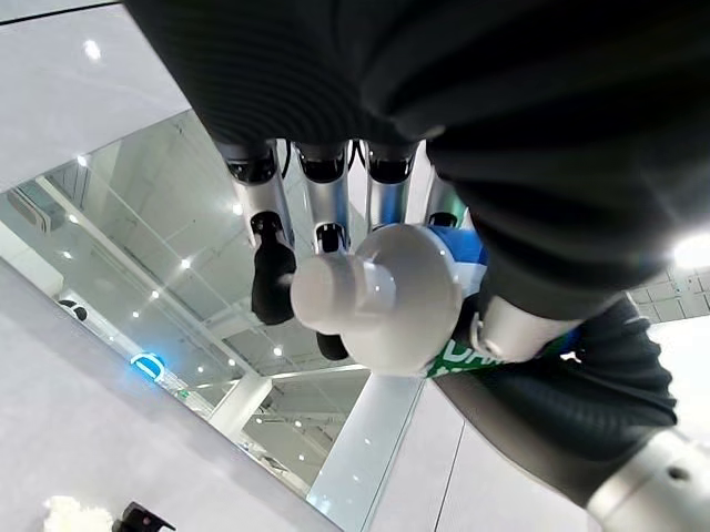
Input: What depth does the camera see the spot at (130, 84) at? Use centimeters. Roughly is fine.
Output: 54 cm.
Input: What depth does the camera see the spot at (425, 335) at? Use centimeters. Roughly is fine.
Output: 11 cm.
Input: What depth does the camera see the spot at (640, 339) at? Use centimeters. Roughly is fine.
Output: 16 cm.
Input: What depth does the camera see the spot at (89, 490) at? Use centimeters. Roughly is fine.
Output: 41 cm.
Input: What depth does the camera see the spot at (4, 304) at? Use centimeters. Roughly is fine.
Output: 40 cm.
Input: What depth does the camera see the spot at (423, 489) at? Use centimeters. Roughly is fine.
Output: 80 cm.
